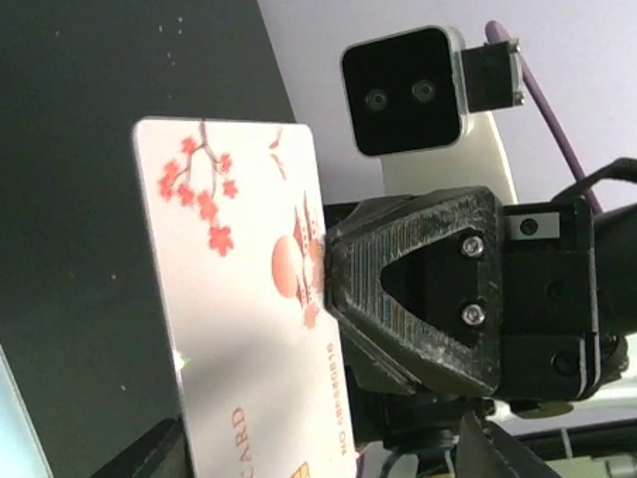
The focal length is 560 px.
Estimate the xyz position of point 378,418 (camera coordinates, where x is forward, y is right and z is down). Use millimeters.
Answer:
(425, 47, 139)

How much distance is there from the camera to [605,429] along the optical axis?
0.71m

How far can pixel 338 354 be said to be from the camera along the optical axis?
0.448 ft

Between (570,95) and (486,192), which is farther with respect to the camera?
(570,95)

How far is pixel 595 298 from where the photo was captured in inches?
6.88

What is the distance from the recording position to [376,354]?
0.505 ft

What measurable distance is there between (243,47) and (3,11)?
31.1 cm

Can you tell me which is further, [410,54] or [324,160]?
[324,160]

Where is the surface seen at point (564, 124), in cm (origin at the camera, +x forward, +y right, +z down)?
(65.9, 29.4, -13.6)

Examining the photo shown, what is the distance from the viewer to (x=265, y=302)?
109 mm

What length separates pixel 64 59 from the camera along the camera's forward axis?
1.023 feet

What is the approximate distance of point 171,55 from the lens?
1.392 feet

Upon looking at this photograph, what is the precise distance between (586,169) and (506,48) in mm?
538

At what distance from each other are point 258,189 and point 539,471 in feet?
0.23

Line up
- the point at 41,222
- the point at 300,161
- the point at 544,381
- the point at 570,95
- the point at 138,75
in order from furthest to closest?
the point at 570,95 > the point at 138,75 > the point at 41,222 > the point at 544,381 > the point at 300,161

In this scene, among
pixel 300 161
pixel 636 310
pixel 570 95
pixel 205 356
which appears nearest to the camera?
pixel 205 356

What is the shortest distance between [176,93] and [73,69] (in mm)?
108

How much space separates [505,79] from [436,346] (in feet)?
0.34

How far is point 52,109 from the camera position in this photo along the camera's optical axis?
29.4 cm

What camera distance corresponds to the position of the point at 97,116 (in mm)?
326

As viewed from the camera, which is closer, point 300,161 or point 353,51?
point 300,161

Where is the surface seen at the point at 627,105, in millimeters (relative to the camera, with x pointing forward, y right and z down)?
(637, 359, -155)

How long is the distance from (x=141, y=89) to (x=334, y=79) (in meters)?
0.39
